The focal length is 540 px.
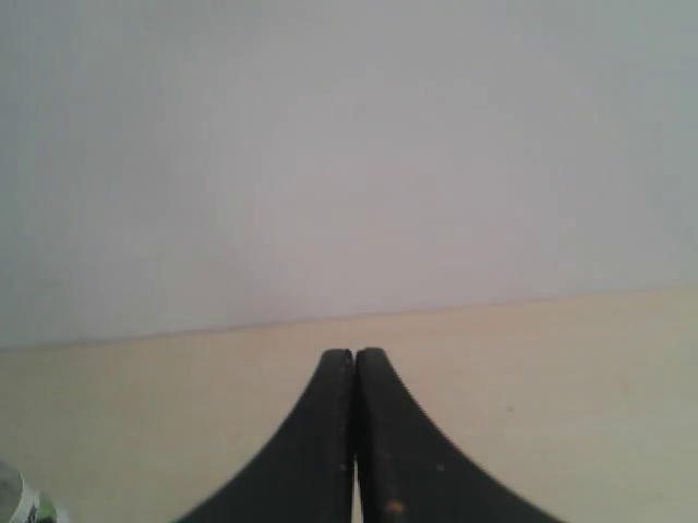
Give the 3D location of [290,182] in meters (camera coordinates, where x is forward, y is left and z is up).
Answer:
(0.535, 0.057, 0.056)

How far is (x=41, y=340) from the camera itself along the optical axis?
746 mm

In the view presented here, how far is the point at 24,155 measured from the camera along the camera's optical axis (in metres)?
0.529

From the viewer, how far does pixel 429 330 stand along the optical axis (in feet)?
2.161

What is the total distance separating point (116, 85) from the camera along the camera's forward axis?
1.524 ft

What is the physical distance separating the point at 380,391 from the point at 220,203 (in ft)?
1.606

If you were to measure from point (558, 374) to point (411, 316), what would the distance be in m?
0.181

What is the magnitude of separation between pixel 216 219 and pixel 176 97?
0.480 feet

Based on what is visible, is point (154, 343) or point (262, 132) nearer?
point (262, 132)

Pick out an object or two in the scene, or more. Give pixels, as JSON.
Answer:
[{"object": "bottle", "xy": [16, 505]}]

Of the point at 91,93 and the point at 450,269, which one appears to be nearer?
the point at 91,93

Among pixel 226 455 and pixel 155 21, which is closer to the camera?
pixel 155 21

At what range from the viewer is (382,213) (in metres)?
0.556

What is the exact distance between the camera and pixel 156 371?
68.1 centimetres

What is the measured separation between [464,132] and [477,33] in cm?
9.1

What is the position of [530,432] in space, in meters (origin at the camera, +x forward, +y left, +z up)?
(0.548, -0.185, -0.196)

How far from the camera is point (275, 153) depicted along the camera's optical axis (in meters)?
0.512

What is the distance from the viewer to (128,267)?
64.1 centimetres
